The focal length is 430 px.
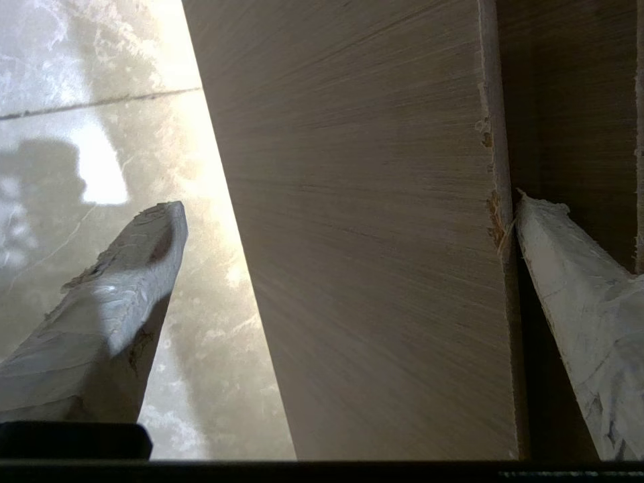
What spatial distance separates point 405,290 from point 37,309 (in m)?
0.476

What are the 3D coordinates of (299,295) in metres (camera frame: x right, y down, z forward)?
(-0.013, 0.033, 0.266)

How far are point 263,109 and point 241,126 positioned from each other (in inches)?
1.72

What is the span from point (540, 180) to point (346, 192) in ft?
0.258

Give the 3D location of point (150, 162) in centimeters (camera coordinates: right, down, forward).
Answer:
(-20.3, -9.4, 51.0)

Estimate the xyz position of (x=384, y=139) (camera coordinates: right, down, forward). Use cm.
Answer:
(2.1, -3.4, 14.4)

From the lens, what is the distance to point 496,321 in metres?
0.126

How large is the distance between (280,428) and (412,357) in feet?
1.773

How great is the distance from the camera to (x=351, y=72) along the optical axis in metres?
0.149

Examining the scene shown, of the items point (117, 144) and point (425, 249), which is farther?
point (117, 144)

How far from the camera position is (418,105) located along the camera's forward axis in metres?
0.126

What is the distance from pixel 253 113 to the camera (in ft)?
0.785

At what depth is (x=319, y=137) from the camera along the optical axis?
182 millimetres

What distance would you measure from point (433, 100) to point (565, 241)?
51 millimetres

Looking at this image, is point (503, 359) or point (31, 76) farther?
point (31, 76)

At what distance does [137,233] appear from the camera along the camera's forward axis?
11.0cm

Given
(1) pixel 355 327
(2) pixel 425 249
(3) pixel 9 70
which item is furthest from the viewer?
(3) pixel 9 70

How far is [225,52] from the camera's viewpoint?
256 millimetres

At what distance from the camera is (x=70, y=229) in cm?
48.3

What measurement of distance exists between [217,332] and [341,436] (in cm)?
34.1

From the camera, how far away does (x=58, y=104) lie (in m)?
0.459

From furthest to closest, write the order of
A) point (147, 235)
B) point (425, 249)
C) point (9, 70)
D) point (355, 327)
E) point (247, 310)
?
1. point (247, 310)
2. point (9, 70)
3. point (355, 327)
4. point (425, 249)
5. point (147, 235)

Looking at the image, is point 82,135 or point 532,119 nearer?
point 532,119
